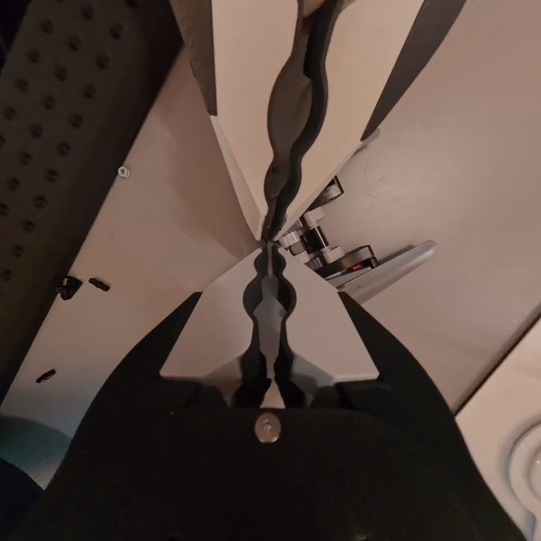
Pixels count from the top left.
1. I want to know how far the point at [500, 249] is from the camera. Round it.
6 in.
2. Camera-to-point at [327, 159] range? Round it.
4 in.
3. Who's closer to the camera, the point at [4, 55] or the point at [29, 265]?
The point at [29, 265].
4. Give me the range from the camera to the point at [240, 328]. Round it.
3 in.
